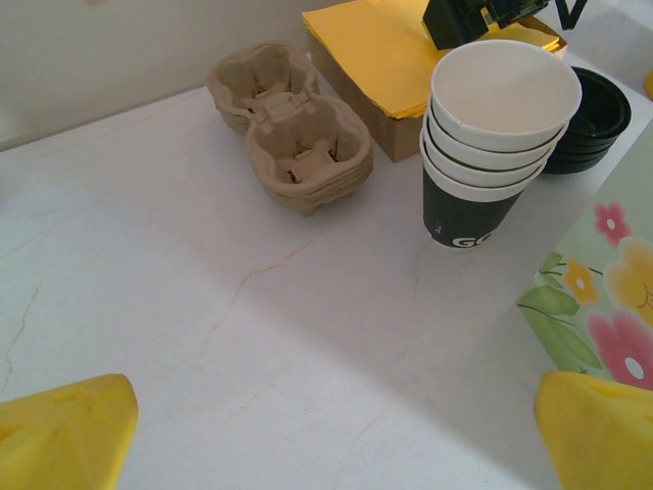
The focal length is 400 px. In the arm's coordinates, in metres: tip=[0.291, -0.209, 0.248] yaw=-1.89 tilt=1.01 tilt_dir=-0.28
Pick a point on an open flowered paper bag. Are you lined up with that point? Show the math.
Open flowered paper bag: at (603, 296)
Spot straight below the gripper: (358, 462)
Gap right in the picture ≈ 0.146 m
Gap up in the picture ≈ 0.072 m
Picture right, in the arm's axes = (cos(yaw), sin(yaw)) = (cos(-1.89), sin(-1.89)) = (-0.314, -0.949)
Picture up, in the arm's axes = (-sin(yaw), cos(yaw)) = (0.949, -0.314)
Move = gap right × picture right + gap up × picture up = 0.146 × (-0.314, -0.949) + 0.072 × (0.949, -0.314) = (0.022, -0.161) m
Target = tip + move = (0.291, -0.209) + (0.022, -0.161) = (0.313, -0.370) m
Distance to move = √(0.022² + (-0.161)²) = 0.162 m
Lined up (within 0.02 m)? 0.162 ≥ 0.02, so no
